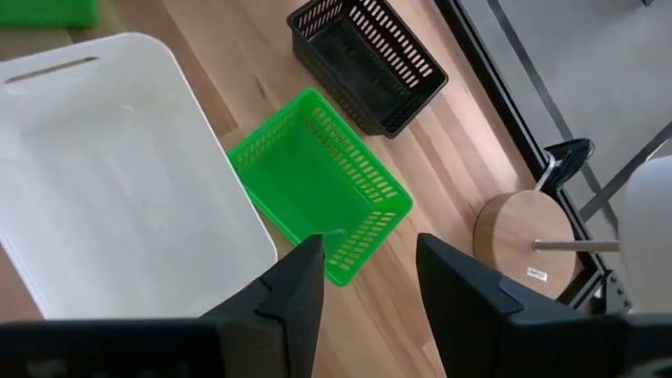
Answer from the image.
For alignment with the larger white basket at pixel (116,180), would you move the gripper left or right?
left
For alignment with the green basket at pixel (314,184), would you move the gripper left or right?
left
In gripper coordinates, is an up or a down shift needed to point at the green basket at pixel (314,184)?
down
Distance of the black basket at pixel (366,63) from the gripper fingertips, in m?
0.346 meters
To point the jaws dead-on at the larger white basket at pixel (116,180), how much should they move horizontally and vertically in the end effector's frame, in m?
left 0.211 meters, down 0.041 meters
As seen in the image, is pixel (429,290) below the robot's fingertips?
yes
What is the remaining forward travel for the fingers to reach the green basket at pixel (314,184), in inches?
9.7 inches
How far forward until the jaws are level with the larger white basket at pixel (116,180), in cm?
18.7 centimeters
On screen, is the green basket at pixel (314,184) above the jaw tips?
yes
